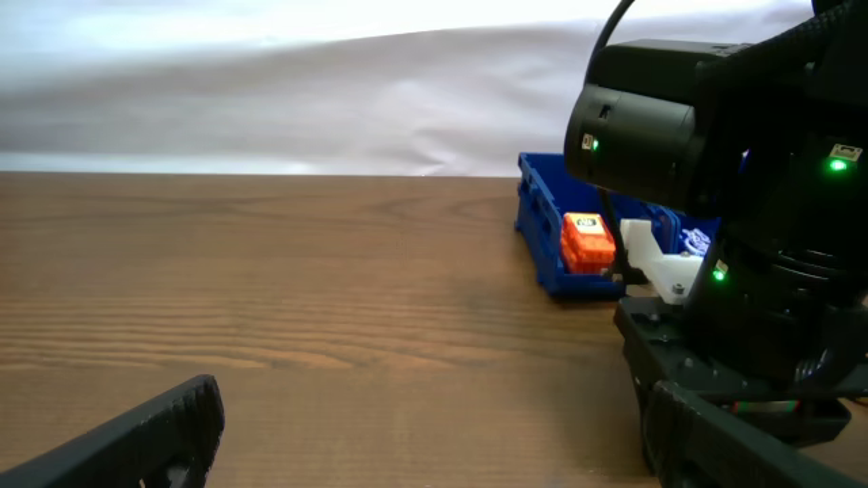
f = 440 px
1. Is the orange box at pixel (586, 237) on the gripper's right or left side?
right
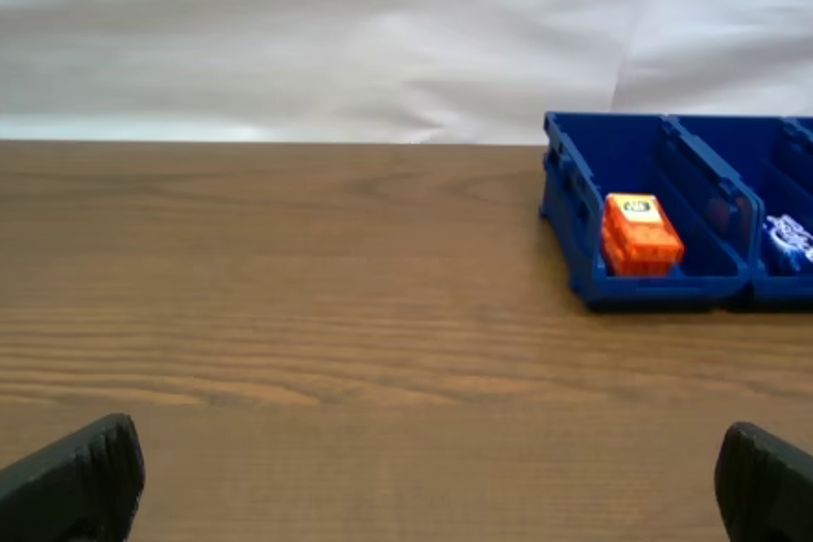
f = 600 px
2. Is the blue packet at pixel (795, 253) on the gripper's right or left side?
right
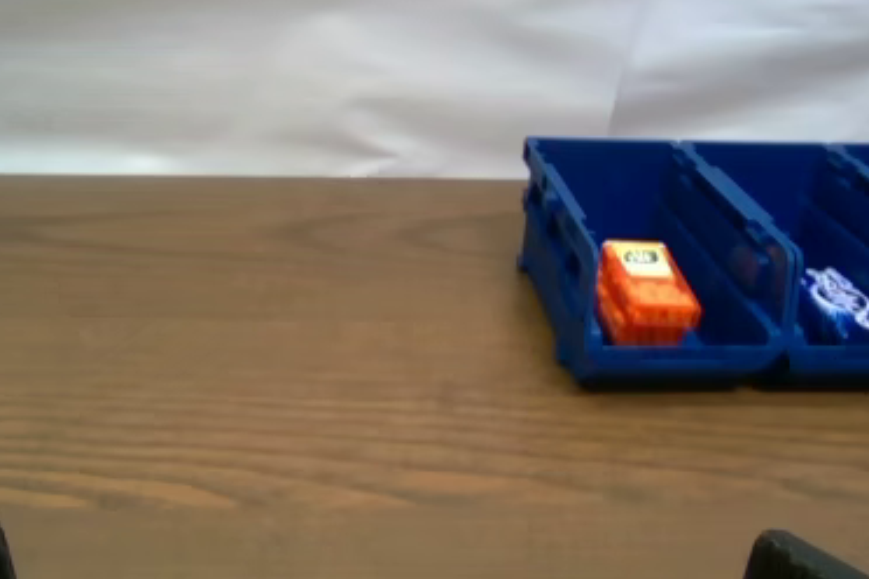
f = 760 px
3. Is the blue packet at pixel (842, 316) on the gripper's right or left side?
right
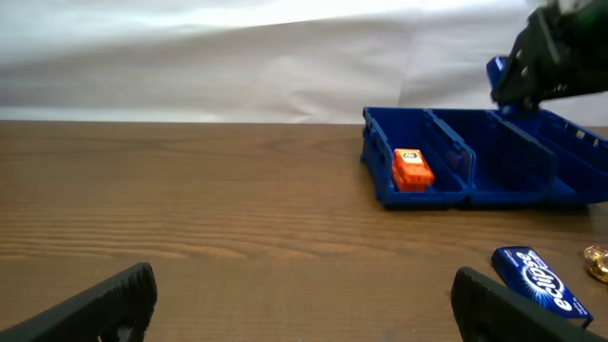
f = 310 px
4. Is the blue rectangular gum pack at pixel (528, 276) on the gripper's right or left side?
right
